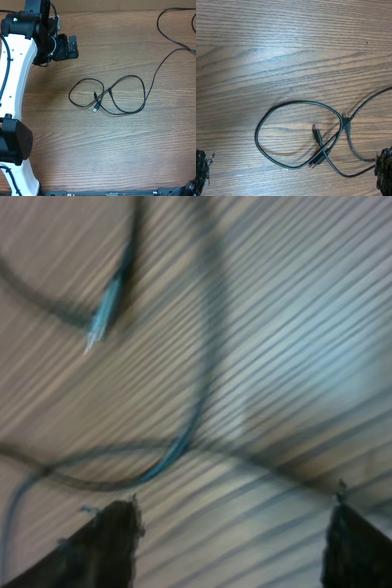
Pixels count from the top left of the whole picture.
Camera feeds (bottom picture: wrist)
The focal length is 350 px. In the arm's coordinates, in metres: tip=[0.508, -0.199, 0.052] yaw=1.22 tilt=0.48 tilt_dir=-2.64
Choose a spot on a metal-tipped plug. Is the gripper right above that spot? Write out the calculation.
Metal-tipped plug: pixel (103, 311)
Where the gripper would land: (286, 459)
Error right in the image ~ -0.094 m
Error up in the image ~ 0.064 m
Image right, in the arm's axes = (cos(yaw), sin(yaw)) = (cos(1.22), sin(1.22)) = (0.344, 0.939)
Image up, in the arm's axes = (-sin(yaw), cos(yaw)) = (-0.939, 0.344)
Move = error right * image right + error up * image up = -0.094 * (0.344, 0.939) + 0.064 * (-0.939, 0.344) = (-0.092, -0.066) m
New position = tip + move = (0.508, -0.199) + (-0.092, -0.066) = (0.416, -0.265) m
Length of the move = sqrt((-0.092)**2 + (-0.066)**2) = 0.113 m
Lined up (within 0.02 m)? 0.113 >= 0.02, so no
